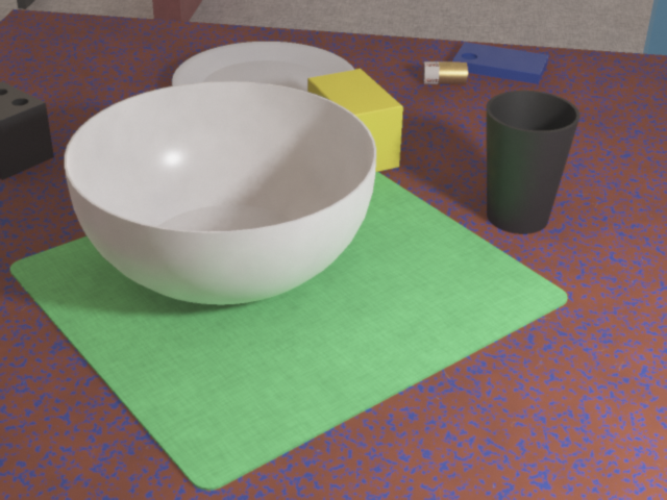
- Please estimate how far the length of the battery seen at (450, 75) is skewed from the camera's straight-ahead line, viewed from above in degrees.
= 88
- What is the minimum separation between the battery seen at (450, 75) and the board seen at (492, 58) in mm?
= 19
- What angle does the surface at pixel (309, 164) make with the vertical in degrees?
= 30
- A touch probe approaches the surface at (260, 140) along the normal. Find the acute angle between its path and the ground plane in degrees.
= 21
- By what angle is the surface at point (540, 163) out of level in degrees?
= 84
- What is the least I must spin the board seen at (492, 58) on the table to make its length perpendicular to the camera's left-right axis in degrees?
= 71
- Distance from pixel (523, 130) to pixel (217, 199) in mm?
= 293
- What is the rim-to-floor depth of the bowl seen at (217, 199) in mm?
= 104
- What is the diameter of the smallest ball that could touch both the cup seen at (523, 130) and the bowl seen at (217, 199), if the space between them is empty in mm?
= 110
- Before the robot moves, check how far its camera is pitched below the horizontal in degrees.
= 34
